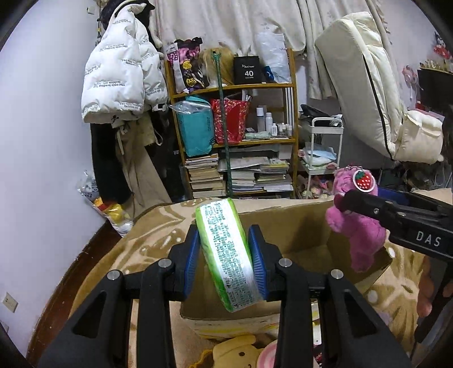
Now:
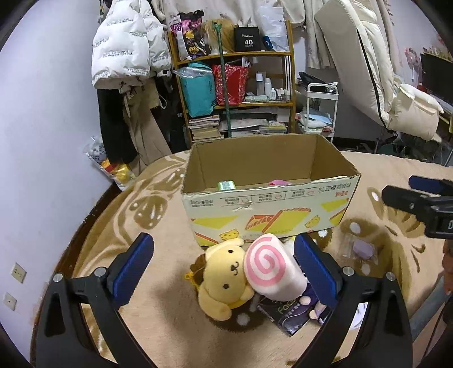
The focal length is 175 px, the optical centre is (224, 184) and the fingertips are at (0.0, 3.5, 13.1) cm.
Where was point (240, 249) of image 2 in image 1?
[253, 349]
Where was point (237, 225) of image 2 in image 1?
[249, 329]
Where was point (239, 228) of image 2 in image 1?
[251, 330]
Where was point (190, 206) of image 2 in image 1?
[193, 325]
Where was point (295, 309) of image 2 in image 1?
out of view
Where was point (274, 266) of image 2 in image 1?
out of view
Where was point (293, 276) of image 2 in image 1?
out of view
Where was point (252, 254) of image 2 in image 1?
[266, 361]
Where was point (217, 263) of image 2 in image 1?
[227, 367]
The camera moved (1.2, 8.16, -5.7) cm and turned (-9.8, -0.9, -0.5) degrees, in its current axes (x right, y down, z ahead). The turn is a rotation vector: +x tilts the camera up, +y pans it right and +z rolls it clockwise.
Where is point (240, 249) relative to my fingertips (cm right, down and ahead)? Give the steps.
In image 1: (253, 349)
Lens distortion: too large to triangulate
Depth ≈ 21.6 cm
Right of the camera ≈ 2.1 cm
Down from the camera ≈ 8.4 cm
From the fingertips = (right, down, depth) − fingertips = (2.1, 8.4, 21.6) − (0.0, 3.5, 13.1) = (2.1, 4.9, 8.5) cm
Between the fingers? no
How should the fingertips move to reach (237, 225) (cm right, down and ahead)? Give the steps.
In image 1: (249, 329)
Lens distortion: too large to triangulate
Depth ≈ 22.6 cm
Right of the camera = (x − centre x) × depth / focal length = (237 − 224) × 22.6 / 175 = 1.7 cm
Down from the camera = (y − centre y) × depth / focal length = (225 − 184) × 22.6 / 175 = 5.3 cm
From the fingertips = (right, down, depth) − fingertips = (1.7, 5.3, 22.6) − (0.0, 3.5, 13.1) = (1.7, 1.8, 9.5) cm
Between the fingers? no
